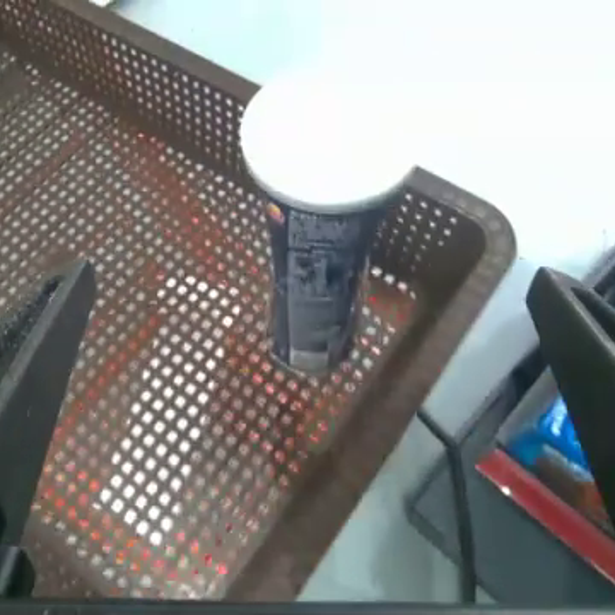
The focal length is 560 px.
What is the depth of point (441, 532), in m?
0.933
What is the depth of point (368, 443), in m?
0.297
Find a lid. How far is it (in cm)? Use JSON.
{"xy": [328, 161], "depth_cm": 20.8}
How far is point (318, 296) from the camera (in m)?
0.269
